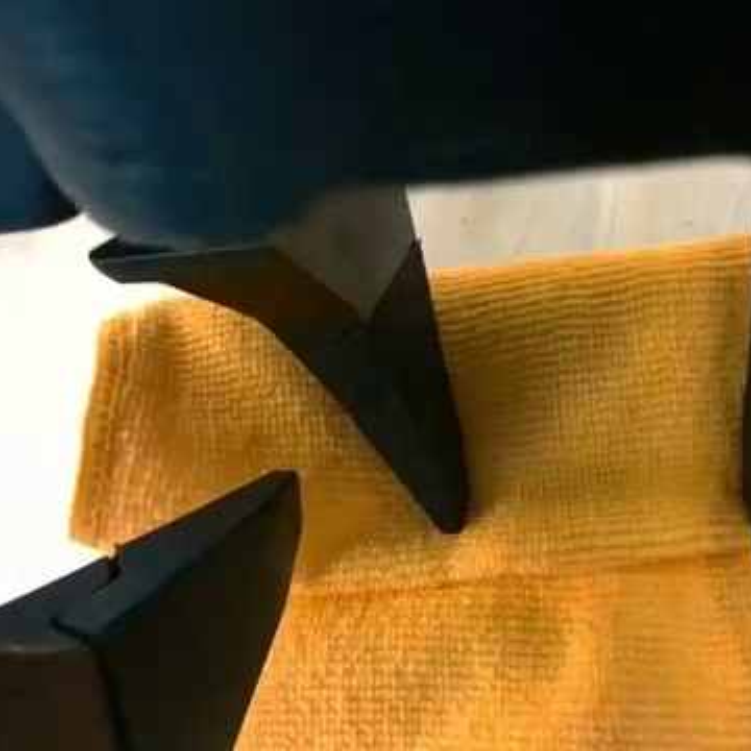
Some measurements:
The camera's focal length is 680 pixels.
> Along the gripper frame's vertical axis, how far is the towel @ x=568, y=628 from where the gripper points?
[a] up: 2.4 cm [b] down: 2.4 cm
b
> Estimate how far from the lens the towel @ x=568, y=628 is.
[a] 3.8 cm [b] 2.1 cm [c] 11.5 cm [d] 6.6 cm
c
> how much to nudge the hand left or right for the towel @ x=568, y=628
Right: 0.8 cm.
